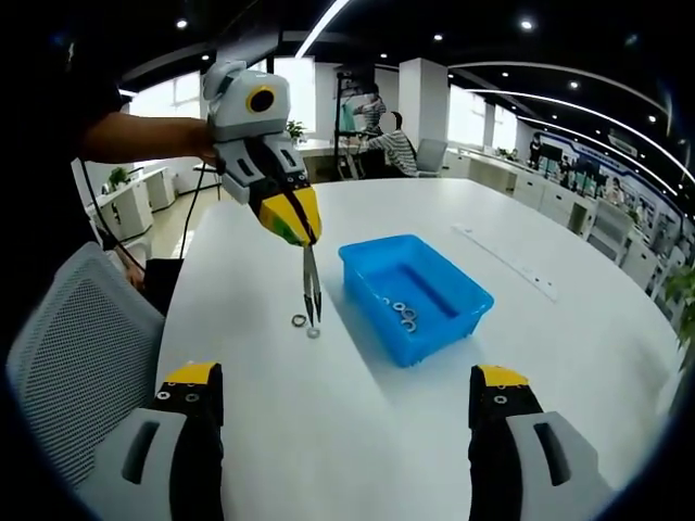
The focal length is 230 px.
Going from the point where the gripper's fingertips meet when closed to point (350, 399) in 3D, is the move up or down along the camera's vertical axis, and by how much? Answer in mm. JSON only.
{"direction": "down", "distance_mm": 58}

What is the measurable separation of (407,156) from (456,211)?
162.0 cm

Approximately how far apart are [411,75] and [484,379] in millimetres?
4760

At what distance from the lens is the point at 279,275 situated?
0.332 m

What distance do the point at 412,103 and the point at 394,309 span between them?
14.578 ft

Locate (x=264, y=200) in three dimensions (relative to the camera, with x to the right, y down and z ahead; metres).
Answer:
(-0.066, -0.051, 0.165)

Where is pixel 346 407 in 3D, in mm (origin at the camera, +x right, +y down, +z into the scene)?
(-2, 124, 173)

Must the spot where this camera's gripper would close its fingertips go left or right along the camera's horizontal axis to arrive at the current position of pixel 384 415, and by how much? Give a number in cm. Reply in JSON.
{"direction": "right", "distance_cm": 2.7}

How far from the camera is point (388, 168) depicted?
2159 millimetres

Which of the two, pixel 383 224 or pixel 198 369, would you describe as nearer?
pixel 198 369

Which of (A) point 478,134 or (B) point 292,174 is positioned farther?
(A) point 478,134

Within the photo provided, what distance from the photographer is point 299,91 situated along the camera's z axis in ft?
10.549

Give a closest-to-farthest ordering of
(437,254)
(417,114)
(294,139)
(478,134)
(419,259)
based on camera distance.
(437,254) < (419,259) < (294,139) < (417,114) < (478,134)

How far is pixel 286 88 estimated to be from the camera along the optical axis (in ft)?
0.515

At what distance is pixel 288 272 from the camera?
338mm

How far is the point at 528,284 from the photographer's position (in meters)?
0.316

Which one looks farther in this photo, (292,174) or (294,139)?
(294,139)

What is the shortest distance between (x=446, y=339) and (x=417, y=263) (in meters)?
0.148

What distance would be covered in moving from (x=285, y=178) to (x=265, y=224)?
4.4 cm

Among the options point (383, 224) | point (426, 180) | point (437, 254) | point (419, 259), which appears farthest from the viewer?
point (426, 180)

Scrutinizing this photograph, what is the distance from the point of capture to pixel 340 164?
2.306 metres

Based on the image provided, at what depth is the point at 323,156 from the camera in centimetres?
255.7

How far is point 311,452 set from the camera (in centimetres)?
13.6

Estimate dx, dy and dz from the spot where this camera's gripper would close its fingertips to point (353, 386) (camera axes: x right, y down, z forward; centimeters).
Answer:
(0.0, 5.0, 6.5)

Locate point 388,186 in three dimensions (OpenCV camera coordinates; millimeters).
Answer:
(139, -281, 771)

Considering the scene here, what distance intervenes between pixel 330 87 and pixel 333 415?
468.5cm

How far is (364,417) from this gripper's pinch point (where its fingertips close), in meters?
0.079
